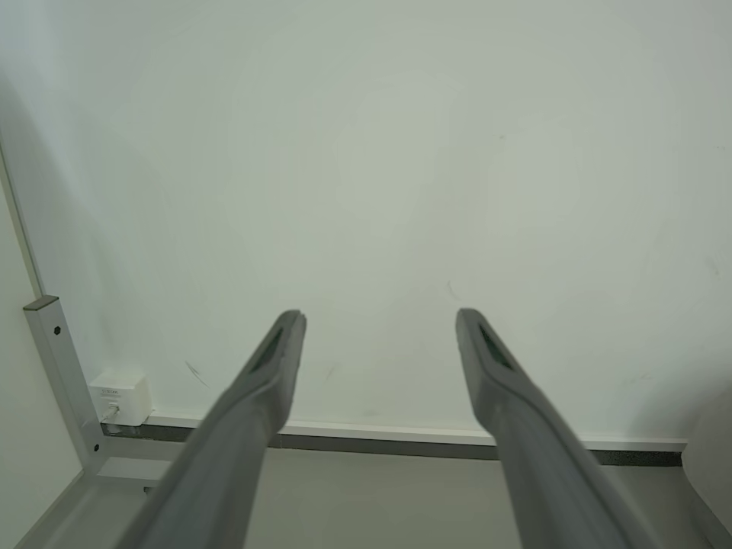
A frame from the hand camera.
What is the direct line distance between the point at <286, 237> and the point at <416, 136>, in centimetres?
25.4 centimetres.
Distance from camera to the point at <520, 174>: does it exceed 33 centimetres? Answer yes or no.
Yes.
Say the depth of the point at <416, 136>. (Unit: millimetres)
546 millimetres.
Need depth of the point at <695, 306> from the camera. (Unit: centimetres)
61.0 centimetres.
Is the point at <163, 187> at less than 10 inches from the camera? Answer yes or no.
No.
